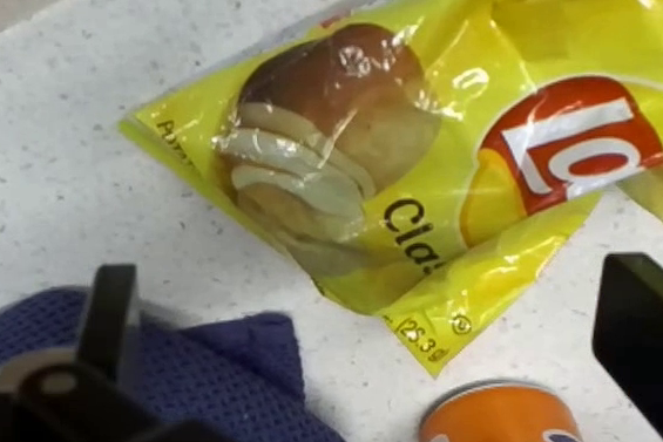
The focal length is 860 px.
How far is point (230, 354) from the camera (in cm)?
28.7
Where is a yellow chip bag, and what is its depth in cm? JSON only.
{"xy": [609, 58], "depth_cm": 18.3}
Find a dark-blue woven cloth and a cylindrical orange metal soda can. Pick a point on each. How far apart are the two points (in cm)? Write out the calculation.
Dark-blue woven cloth: at (218, 378), depth ≈ 27.5 cm
Cylindrical orange metal soda can: at (500, 430), depth ≈ 29.2 cm
Difference across the image ≈ 9.8 cm
Depth difference = 29.2 - 27.5 = 1.7 cm
Total distance = sqrt(difference across the image^2 + depth difference^2) = sqrt(9.8^2 + 1.7^2) = 9.9 cm
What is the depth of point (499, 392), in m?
0.304
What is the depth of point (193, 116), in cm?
22.5
